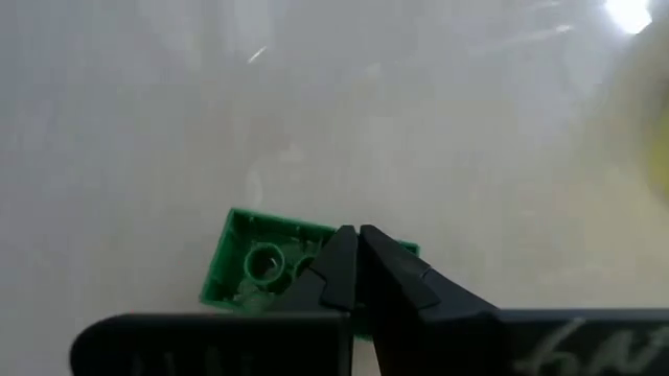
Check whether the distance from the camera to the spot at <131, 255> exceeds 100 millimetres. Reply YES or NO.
YES

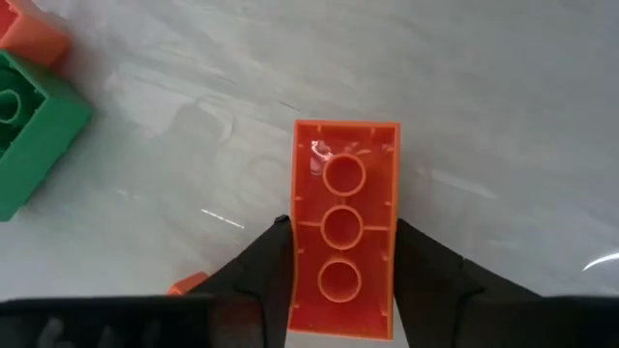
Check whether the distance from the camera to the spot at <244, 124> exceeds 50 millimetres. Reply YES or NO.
YES

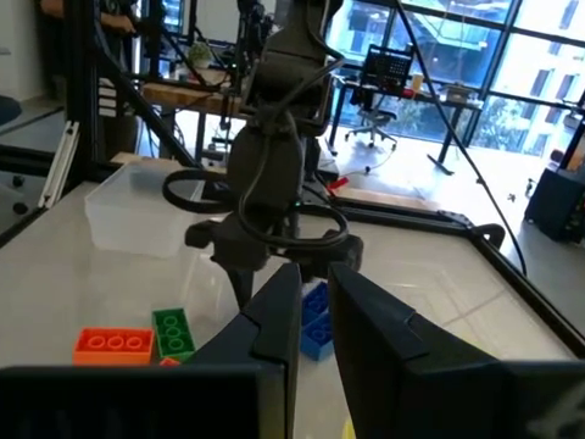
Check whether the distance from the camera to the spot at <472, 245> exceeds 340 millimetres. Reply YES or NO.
YES

